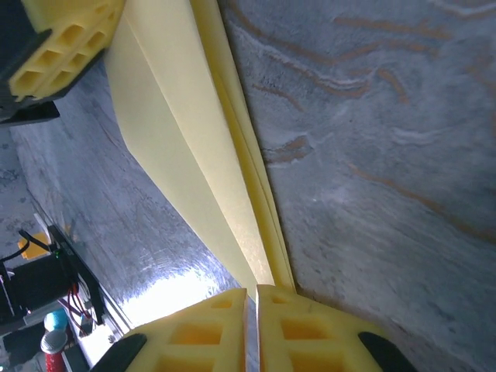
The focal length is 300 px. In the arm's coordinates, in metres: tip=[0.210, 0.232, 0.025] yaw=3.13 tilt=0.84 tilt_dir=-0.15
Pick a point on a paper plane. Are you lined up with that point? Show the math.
Paper plane: pixel (194, 155)
Spot straight below the gripper: (274, 286)
Offset right in the picture ≈ -0.041 m
Offset up in the picture ≈ 0.038 m
Picture right, in the arm's axes = (cos(yaw), sin(yaw)) = (cos(3.13), sin(3.13)) = (-1.000, 0.012)
Picture up, in the arm's axes = (-sin(yaw), cos(yaw)) = (-0.012, -1.000)
Move = offset right × picture right + offset up × picture up = -0.041 × (-1.000, 0.012) + 0.038 × (-0.012, -1.000) = (0.041, -0.038) m
Goal = tip + move = (0.210, 0.232) + (0.041, -0.038) = (0.251, 0.194) m
Length of the move = √(0.041² + (-0.038)²) = 0.056 m
Lined up (within 0.02 m)? 0.056 ≥ 0.02, so no
